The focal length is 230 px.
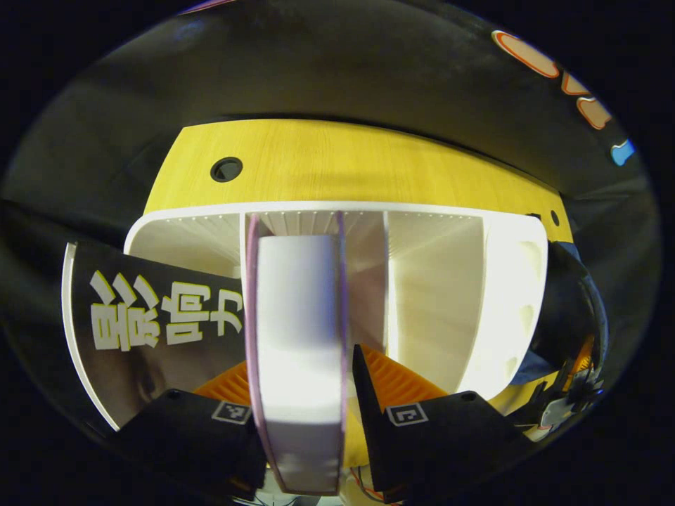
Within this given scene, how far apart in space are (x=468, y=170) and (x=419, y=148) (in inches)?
4.47

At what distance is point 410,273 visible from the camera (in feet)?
0.900

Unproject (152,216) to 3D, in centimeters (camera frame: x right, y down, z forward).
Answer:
(-10.4, -2.5, 9.4)

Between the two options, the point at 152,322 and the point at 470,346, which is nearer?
the point at 152,322

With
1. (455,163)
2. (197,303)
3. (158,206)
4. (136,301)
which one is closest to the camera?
(136,301)

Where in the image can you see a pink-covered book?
(299, 330)

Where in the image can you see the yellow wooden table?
[330, 161]

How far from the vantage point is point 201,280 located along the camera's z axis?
141mm

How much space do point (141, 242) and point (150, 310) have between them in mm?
48

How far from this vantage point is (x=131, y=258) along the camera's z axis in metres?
0.079

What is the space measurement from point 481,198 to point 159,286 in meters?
0.472

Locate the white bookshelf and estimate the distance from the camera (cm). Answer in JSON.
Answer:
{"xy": [436, 295], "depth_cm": 21.3}

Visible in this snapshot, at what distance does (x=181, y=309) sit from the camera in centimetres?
11.5

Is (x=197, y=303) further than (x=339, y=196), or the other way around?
(x=339, y=196)

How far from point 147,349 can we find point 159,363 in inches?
0.60

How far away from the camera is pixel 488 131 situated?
27.0cm

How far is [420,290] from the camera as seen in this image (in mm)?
251

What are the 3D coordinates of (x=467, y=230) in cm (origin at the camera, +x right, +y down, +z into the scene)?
(10.5, -2.1, 15.8)

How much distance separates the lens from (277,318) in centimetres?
7.8

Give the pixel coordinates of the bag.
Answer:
(566, 302)

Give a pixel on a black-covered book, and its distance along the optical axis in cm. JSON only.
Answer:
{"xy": [155, 316], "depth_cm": 9.0}

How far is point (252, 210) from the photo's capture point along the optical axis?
0.340 ft
